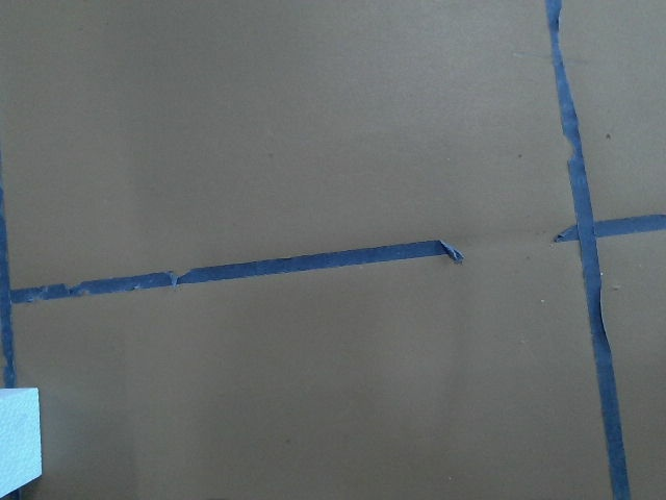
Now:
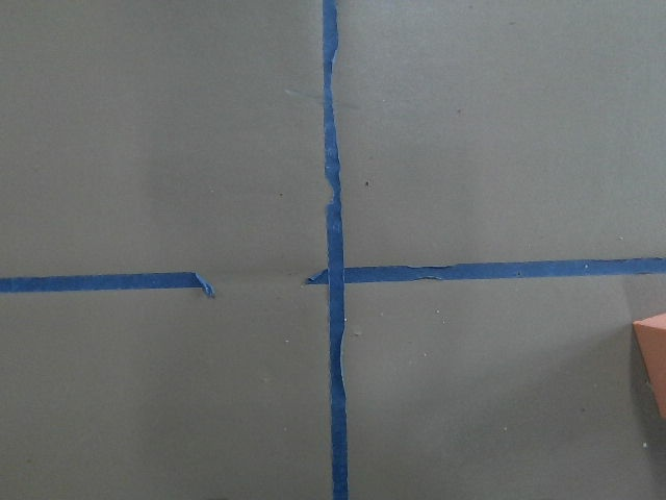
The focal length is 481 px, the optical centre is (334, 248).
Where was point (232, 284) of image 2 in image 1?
[479, 249]
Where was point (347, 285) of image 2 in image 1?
[599, 240]
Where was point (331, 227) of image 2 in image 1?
[576, 182]
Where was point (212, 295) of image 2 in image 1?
[460, 261]
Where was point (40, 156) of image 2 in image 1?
[274, 143]
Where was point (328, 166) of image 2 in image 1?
[565, 122]
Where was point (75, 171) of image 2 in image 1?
[310, 153]
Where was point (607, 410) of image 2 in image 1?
out of view
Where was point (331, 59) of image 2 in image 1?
[556, 19]
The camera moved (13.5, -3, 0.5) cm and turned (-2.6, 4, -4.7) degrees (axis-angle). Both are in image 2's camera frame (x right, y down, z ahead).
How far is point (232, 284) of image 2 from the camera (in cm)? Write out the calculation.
In image 1: (479, 249)
Lens distortion: small
With the camera's turn undone = (479, 249) rotated by (2.6, -4, 4.7) degrees = (443, 238)
Shift in x = 443 - 232 = 211 px
Pixels from centre = 443 - 334 = 109 px
Depth = (focal length · move right - pixels from centre · move ahead) / shift = (481 · 13.5 - 109 · 0.5) / 211 = (6493.5 - 54.5) / 211 = 6439 / 211 = 30.5 cm
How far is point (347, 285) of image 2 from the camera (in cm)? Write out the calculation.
In image 1: (599, 240)
Lens distortion: small
With the camera's turn undone = (599, 240) rotated by (2.6, -4, 4.7) degrees = (558, 238)
Shift in x = 558 - 347 = 211 px
Pixels from centre = 558 - 334 = 224 px
Depth = (focal length · move right - pixels from centre · move ahead) / shift = (481 · 13.5 - 224 · 0.5) / 211 = (6493.5 - 112) / 211 = 6381.5 / 211 = 30.2 cm
